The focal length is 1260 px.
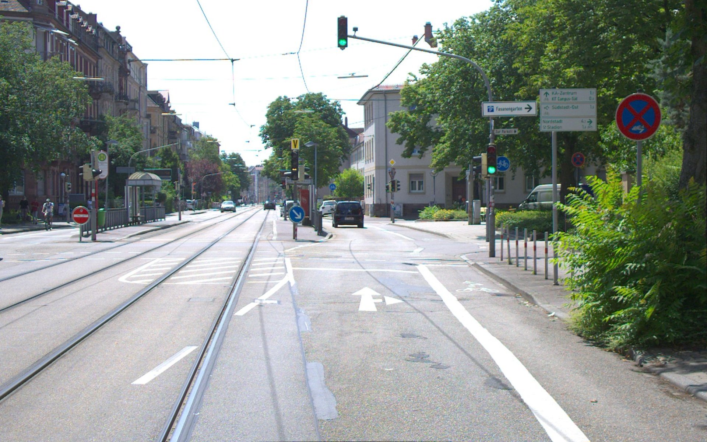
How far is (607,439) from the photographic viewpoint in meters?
8.49

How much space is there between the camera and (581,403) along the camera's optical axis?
32.6 feet

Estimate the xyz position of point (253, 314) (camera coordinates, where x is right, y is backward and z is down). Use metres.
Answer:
(-1.29, -16.58, 1.27)

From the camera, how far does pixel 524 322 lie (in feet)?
55.7

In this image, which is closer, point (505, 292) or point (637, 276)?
point (637, 276)

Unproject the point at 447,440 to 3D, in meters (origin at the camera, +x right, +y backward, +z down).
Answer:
(0.63, -8.23, 1.45)

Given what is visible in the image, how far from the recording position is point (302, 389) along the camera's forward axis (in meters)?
10.3

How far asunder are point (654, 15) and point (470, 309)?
23.5 m

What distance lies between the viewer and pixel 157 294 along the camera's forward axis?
20035mm

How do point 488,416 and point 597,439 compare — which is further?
point 488,416

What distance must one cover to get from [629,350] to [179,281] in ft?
35.7

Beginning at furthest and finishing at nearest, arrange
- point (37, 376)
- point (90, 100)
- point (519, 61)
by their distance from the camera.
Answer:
point (90, 100), point (519, 61), point (37, 376)

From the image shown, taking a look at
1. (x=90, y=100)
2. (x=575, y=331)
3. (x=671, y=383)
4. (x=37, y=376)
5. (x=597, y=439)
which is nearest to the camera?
(x=597, y=439)

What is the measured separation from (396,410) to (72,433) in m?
2.38

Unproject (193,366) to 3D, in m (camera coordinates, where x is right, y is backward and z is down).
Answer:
(-1.43, -11.45, 1.35)

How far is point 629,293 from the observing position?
14591 millimetres

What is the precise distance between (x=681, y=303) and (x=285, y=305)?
653 centimetres

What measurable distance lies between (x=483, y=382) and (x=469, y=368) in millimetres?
946

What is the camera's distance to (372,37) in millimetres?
34552

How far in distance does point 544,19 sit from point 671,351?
31.7 metres

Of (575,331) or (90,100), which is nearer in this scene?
(575,331)

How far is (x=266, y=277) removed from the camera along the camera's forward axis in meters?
24.3

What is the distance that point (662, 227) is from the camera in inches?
541
